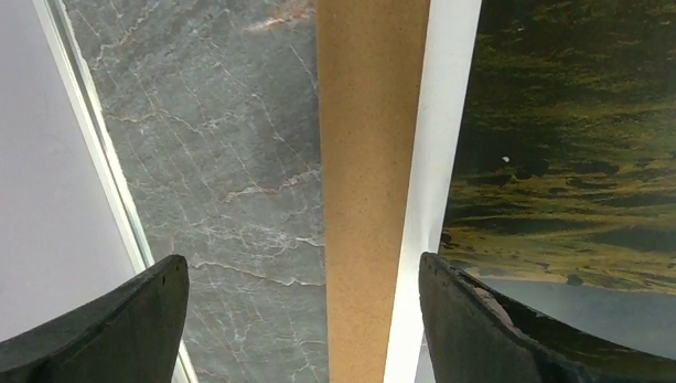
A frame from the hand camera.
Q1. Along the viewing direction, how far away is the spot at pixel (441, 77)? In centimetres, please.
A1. 13 cm

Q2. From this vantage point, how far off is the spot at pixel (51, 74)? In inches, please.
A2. 10 in

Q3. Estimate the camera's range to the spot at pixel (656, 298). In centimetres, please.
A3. 14 cm

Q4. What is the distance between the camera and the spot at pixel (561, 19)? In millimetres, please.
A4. 114 mm

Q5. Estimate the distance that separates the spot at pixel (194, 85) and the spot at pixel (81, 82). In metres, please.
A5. 0.09 m

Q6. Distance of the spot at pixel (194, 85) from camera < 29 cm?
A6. yes

